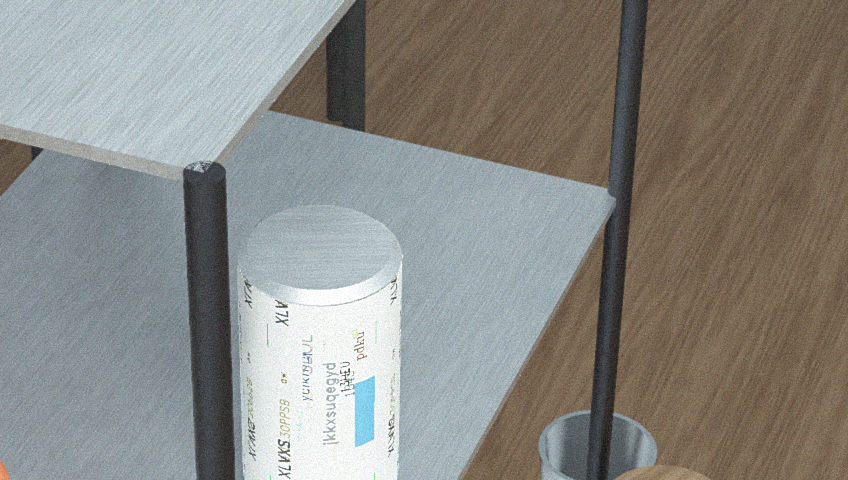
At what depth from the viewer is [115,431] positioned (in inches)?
42.98

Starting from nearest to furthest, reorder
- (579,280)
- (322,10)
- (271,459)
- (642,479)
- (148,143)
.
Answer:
1. (148,143)
2. (322,10)
3. (271,459)
4. (642,479)
5. (579,280)

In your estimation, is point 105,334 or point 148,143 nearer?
point 148,143

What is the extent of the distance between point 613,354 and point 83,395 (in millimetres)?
315

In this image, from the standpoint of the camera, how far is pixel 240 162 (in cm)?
126.2

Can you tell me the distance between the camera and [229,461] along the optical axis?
77.3 centimetres

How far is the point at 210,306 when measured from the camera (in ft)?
2.412

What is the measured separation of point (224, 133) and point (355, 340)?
0.884 feet

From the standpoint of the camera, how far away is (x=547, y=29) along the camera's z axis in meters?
3.716

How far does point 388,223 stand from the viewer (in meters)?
1.222

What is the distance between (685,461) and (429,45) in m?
0.966

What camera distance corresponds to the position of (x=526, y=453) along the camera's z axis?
9.641 feet

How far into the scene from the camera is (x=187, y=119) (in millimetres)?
737

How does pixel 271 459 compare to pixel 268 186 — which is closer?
pixel 271 459

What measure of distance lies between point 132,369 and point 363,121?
194.3cm

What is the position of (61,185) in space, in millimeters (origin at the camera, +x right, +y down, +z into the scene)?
(-180, -27, 1242)

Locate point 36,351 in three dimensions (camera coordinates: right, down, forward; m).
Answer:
(-0.176, 0.051, 1.136)
